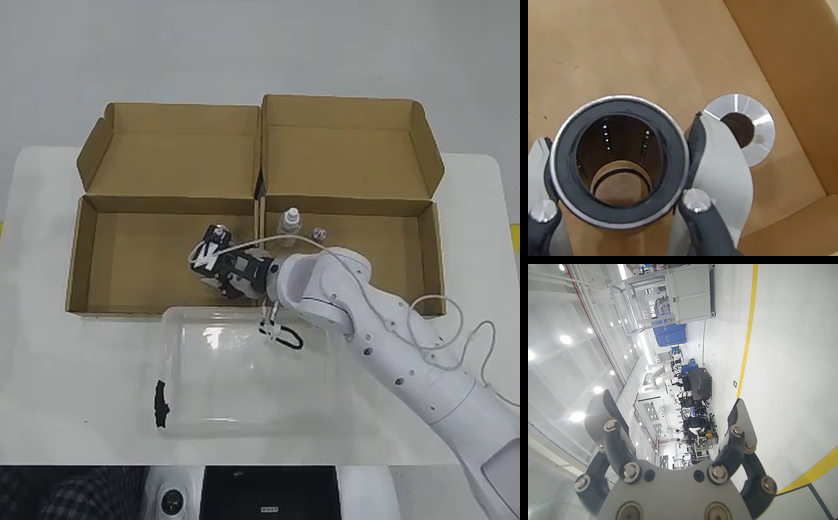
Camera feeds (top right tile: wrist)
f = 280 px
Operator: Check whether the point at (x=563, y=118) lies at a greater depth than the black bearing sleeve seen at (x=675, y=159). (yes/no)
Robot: Yes
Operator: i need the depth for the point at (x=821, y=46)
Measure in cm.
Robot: It's about 16.4 centimetres away.
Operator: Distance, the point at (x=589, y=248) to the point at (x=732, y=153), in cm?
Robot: Approximately 11.5 centimetres.
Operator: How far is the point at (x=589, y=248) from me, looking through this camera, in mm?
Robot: About 166 millimetres from the camera.
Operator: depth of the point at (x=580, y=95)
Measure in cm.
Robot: I'd estimate 18.7 centimetres.
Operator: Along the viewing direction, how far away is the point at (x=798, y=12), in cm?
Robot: It's roughly 16.9 centimetres from the lens.
